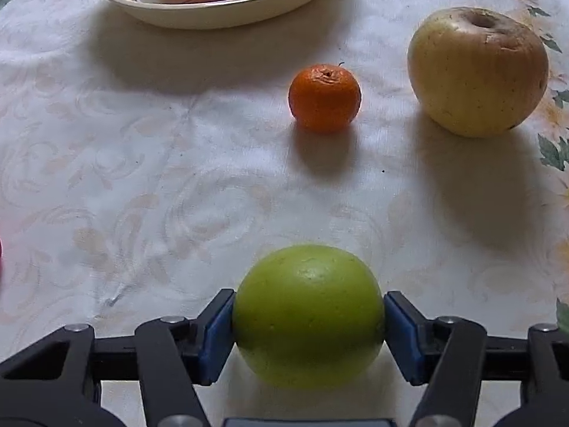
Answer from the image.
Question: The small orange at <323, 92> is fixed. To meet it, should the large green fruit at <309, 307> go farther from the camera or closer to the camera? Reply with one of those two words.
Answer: farther

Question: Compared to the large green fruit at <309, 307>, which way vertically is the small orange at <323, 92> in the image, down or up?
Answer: up

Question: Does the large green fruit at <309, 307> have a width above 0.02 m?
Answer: yes

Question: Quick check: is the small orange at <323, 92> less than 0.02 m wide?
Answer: no

